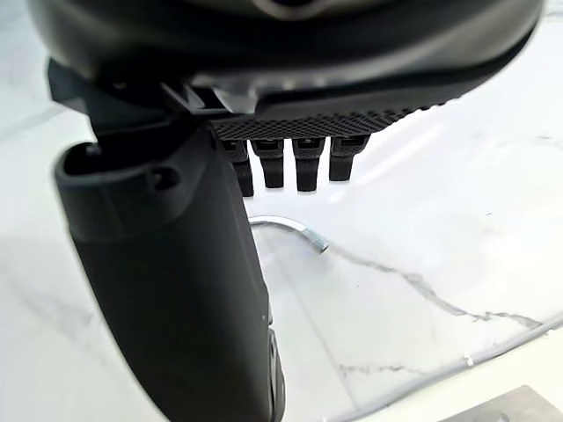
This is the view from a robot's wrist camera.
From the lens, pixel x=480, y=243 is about 345 mm away.
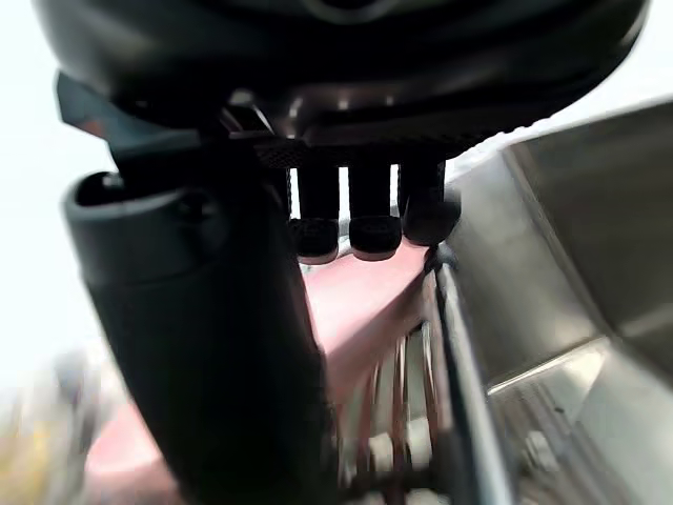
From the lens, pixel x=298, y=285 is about 71 mm away.
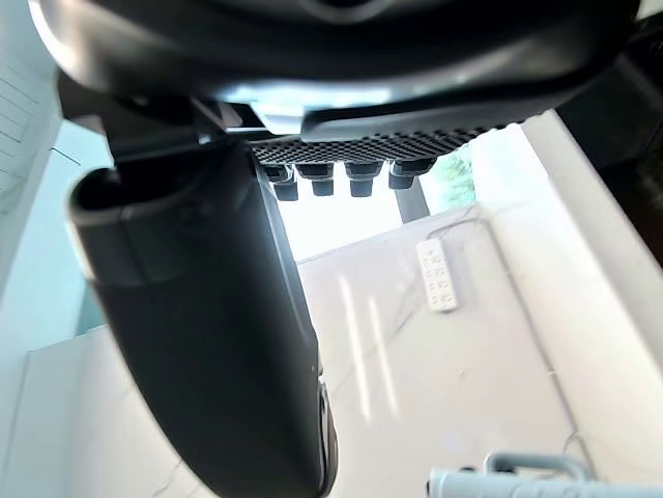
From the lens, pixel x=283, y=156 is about 90 mm away.
